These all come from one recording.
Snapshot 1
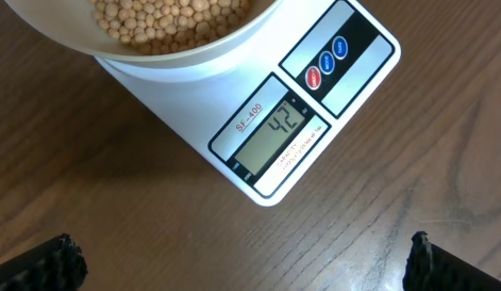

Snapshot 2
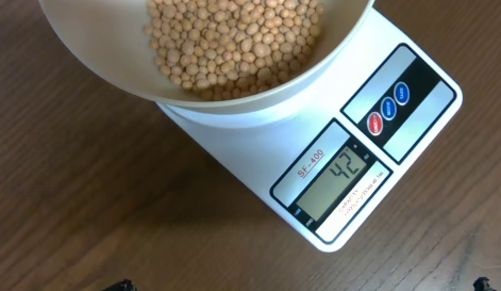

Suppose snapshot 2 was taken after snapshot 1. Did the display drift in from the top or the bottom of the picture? the top
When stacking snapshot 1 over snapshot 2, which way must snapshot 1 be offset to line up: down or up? down
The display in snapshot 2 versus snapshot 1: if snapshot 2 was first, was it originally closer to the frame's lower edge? yes
